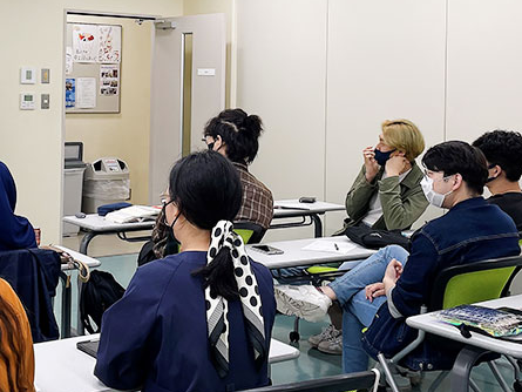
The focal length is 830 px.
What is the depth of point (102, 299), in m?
3.354
